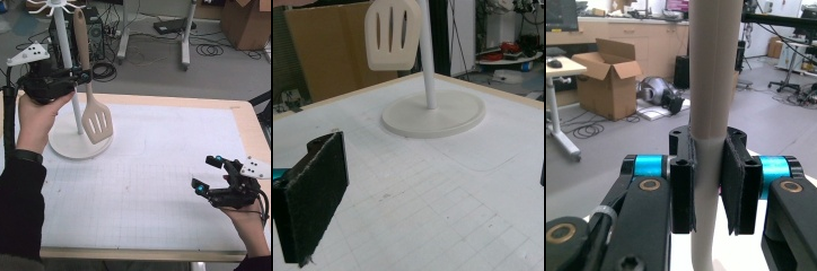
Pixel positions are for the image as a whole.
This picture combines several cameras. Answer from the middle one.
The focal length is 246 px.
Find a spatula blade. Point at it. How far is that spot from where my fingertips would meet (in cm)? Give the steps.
Where the fingertips would meet: at (438, 149), depth: about 11.2 cm
Spatula blade: at (392, 34), depth: about 30.4 cm
Ahead = object depth - fingertip depth = 30.4 - 11.2 = 19.2 cm
Right of the fingertips: about -4.1 cm
Down from the fingertips: about -13.1 cm
Total distance = sqrt(ahead^2 + right^2 + down^2) = sqrt(19.2^2 + (-4.1)^2 + (-13.1)^2) = 23.6 cm
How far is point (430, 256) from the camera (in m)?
0.228
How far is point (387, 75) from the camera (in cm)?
208.7
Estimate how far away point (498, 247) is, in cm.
22.8
